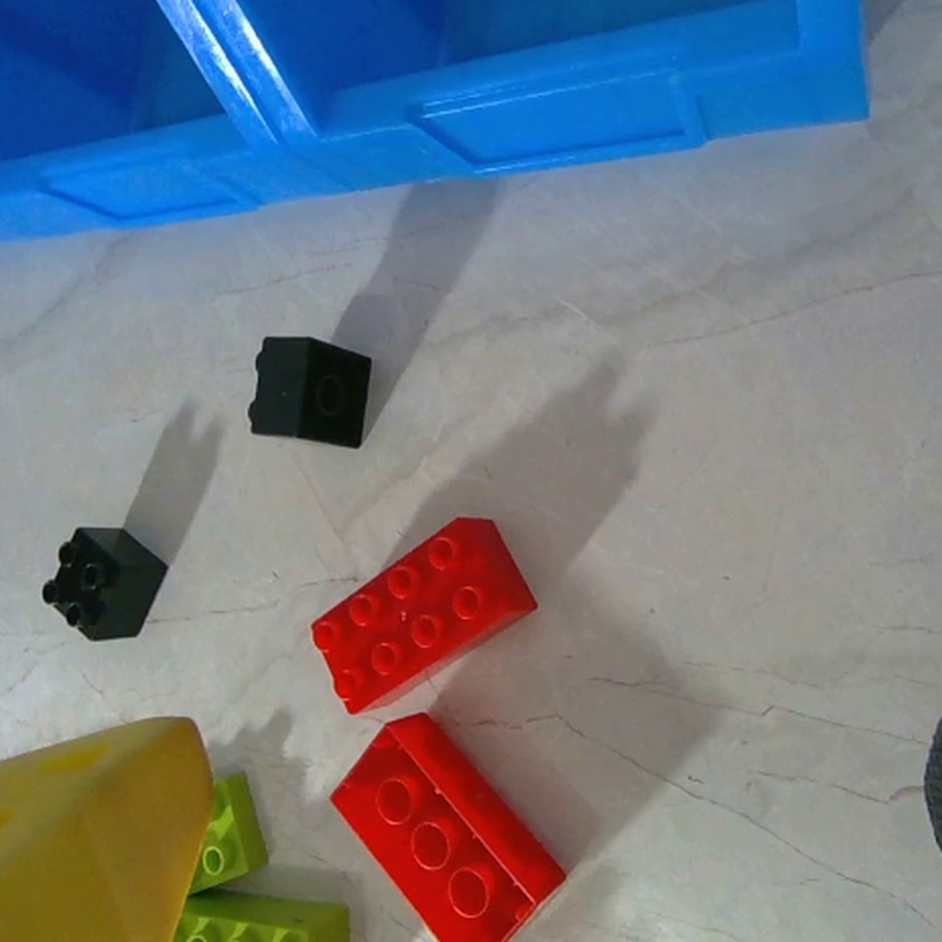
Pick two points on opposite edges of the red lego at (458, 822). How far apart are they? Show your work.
True size ≈ 3.8 cm
Endpoints: (392, 879), (495, 791)
Size in pixels = √((495 - 392)² + (879 - 791)²) = 135 px
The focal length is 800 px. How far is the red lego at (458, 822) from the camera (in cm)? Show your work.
Distance = focal length · true size / size in pixels = 800 · 3.8 / 135 = 22.5 cm
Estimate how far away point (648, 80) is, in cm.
18.5
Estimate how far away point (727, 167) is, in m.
0.229
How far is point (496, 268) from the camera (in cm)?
25.7
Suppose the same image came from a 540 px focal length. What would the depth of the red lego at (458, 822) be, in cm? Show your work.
Distance = focal length · true size / size in pixels = 540 · 3.8 / 135 = 15.2 cm
